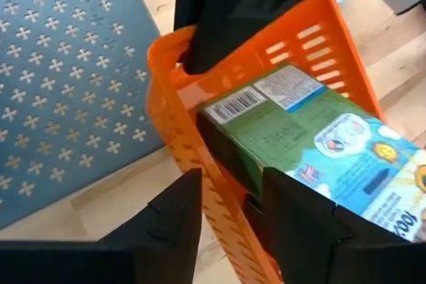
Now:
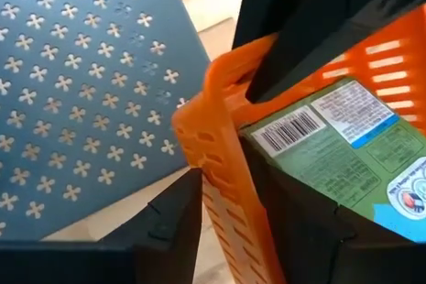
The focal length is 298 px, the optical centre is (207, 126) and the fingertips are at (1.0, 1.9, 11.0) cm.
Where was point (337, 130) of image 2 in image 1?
[275, 101]
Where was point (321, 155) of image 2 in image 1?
[261, 119]
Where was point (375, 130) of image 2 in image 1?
[306, 98]
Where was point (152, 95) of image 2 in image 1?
[124, 91]
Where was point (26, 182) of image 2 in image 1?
[18, 166]
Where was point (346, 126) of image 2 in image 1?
[282, 98]
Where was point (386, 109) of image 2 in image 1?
[315, 82]
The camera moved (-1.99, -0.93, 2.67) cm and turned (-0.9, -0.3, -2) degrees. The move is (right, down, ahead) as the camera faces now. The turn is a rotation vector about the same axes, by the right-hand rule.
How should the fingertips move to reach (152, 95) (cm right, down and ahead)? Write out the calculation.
In image 1: (124, 91)
Lens distortion: small
Without the rotation = (124, 91) rotated by (0.9, 0.3, 2) degrees = (127, 83)
Shift in x = 127 - 152 = -25 px
Pixels from centre = 127 - 207 = -80 px
Depth = (focal length · move right - pixels from centre · move ahead) / shift = (298 · (-1.99) - (-80) · 2.67) / (-25) = (-593.02 - (-213.6)) / (-25) = -379.42 / (-25) = 15.2 cm
Right of the camera = (x - centre x) · depth / focal length = (152 - 207) · 15.2 / 298 = -2.8 cm
Down from the camera = (y - centre y) · depth / focal length = (95 - 126) · 15.2 / 298 = -1.6 cm
From the fingertips = (right, down, depth) - fingertips = (-2.8, -1.6, 15.2) - (1.0, 1.9, 11.0) = (-3.8, -3.5, 4.2) cm
Between the fingers? no
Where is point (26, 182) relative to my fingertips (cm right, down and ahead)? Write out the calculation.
In image 1: (18, 166)
Lens distortion: small
Without the rotation = (18, 166) rotated by (0.9, 0.3, 2) degrees = (19, 155)
Shift in y = 155 - 182 = -27 px
Pixels from centre = 155 - 126 = 29 px
Depth = (focal length · move down - pixels from centre · move ahead) / shift = (298 · (-0.93) - 29 · 2.67) / (-27) = (-277.14 - 77.43) / (-27) = -354.57 / (-27) = 13.1 cm
Right of the camera = (x - centre x) · depth / focal length = (26 - 207) · 13.1 / 298 = -8.0 cm
Down from the camera = (y - centre y) · depth / focal length = (182 - 126) · 13.1 / 298 = 2.5 cm
From the fingertips = (right, down, depth) - fingertips = (-8.0, 2.5, 13.1) - (1.0, 1.9, 11.0) = (-9.0, 0.6, 2.1) cm
Between the fingers? no
